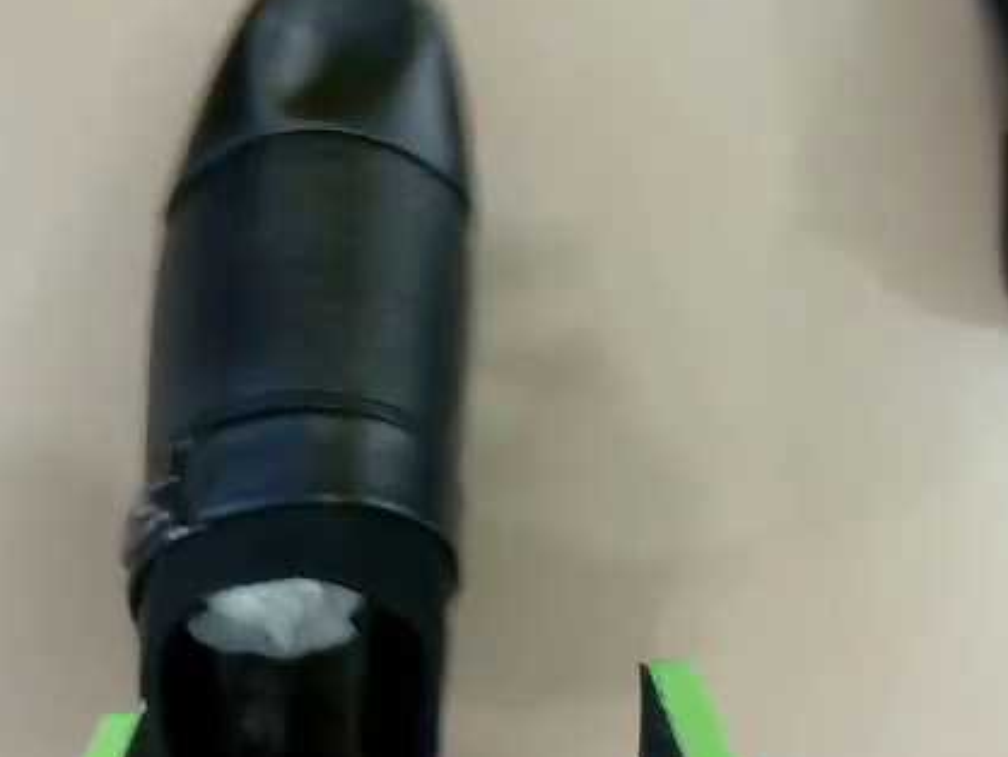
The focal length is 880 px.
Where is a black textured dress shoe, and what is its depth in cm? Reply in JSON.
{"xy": [292, 526], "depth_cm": 18.0}
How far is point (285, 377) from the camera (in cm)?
19.2
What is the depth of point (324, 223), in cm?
20.5
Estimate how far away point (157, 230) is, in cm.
25.5
